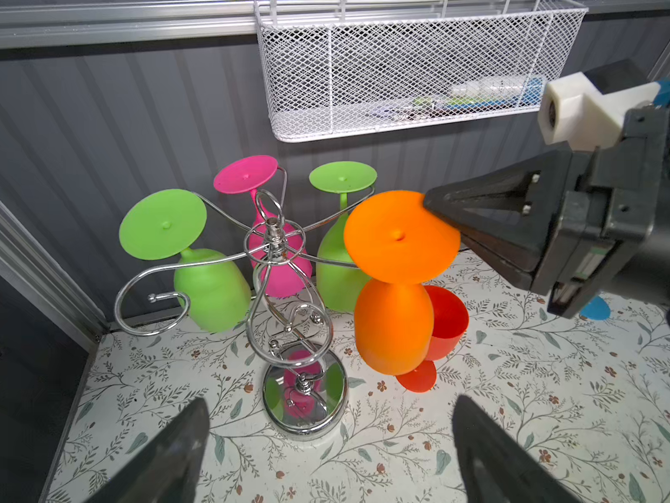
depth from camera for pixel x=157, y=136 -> Close to 40.9 cm.
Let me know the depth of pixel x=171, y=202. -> Around 26.7 cm.
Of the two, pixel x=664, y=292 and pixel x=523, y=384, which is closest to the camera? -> Pixel x=664, y=292 is closer to the camera.
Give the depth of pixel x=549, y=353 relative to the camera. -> Its depth is about 52.4 cm.
